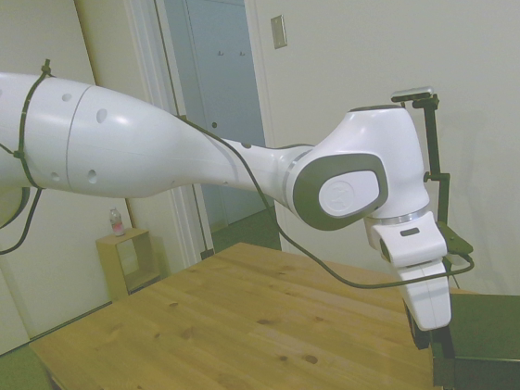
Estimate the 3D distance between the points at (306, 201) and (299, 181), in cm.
2.3
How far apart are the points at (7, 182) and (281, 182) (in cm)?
27.3
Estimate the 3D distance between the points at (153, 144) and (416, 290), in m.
0.312
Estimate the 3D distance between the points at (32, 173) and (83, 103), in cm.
8.0
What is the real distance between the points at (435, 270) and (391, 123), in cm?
16.8
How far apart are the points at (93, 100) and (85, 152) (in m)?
0.048
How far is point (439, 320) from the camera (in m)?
0.402
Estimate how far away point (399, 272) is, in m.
0.412
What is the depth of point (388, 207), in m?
0.432
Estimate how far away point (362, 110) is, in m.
0.414
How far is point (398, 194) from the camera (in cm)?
42.6
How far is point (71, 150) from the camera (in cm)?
31.8
